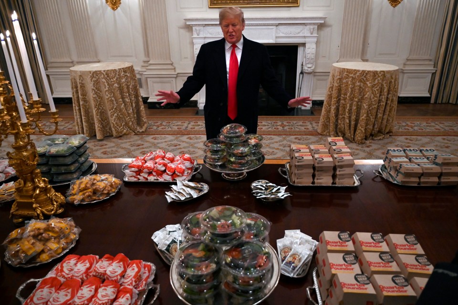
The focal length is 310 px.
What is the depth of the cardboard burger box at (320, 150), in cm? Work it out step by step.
Opposite edges: (309, 150), (327, 149)
True span ≈ 9.1 cm
Span in pixels = √((327 − 309)² + (150 − 149)²) = 18 px
Depth = focal length × true span / span in pixels = 310 × 9.1 / 18 = 156.7 cm
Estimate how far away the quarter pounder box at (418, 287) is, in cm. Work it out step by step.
Opposite edges: (417, 276), (417, 297)
True span ≈ 5.1 cm
Span in pixels = 297 − 276 = 21 px
Depth = focal length × true span / span in pixels = 310 × 5.1 / 21 = 75.3 cm
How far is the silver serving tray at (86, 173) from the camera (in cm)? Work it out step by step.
Opposite edges: (52, 185), (97, 165)
True span ≈ 26.9 cm
Span in pixels = √((97 − 52)² + (185 − 165)²) = 49 px
Depth = focal length × true span / span in pixels = 310 × 26.9 / 49 = 170.2 cm
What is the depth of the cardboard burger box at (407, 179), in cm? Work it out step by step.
Opposite edges: (394, 176), (418, 183)
True span ≈ 11.9 cm
Span in pixels = √((418 − 394)² + (183 − 176)²) = 25 px
Depth = focal length × true span / span in pixels = 310 × 11.9 / 25 = 147.6 cm
